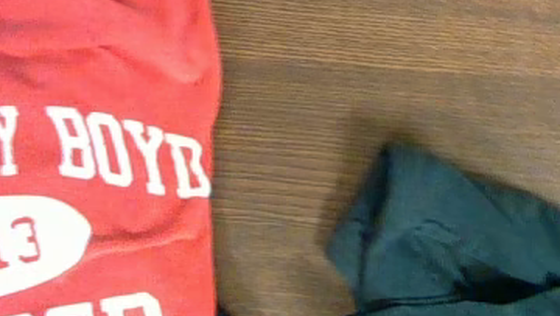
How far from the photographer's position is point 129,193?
0.994ft

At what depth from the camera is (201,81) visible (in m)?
0.312

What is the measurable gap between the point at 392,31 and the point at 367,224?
0.123 m

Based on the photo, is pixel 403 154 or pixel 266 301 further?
pixel 266 301

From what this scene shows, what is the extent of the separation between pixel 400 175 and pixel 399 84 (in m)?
0.060

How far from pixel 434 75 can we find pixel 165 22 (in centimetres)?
16.5

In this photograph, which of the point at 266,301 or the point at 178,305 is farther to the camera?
the point at 266,301

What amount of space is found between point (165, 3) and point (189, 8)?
0.015 meters

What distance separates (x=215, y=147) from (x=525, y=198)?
19.8cm

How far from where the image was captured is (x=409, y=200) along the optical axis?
0.965ft

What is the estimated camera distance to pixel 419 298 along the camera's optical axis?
306mm

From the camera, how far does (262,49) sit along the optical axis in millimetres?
327

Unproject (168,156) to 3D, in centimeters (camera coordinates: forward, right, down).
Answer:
(30.6, -6.4, -0.1)

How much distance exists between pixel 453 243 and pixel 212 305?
0.153 m

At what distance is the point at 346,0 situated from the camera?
32.2cm

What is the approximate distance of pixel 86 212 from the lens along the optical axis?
0.307m

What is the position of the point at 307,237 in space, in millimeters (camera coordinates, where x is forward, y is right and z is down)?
(320, 18, 51)

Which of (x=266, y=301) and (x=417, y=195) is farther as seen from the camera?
(x=266, y=301)

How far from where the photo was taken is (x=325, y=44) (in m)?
0.323

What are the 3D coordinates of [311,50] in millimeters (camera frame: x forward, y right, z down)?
(324, 21, -68)

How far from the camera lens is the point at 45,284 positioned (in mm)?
317
